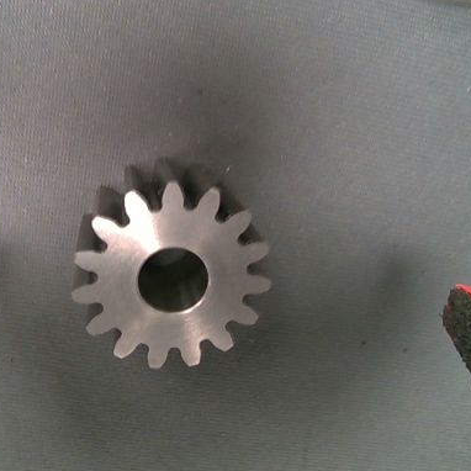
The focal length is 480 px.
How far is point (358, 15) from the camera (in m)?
0.110
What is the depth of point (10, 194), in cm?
11.1
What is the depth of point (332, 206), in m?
0.121
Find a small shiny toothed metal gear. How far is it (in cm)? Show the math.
Location: (189, 301)
Endpoints: (132, 189), (202, 341)
Size in the image = sqrt((202 - 132)^2 + (341 - 189)^2) = 167 px
Actual size ≈ 3.5 cm
Depth = focal length * actual size / size in the image = 480 * 3.5 / 167 = 10.1 cm
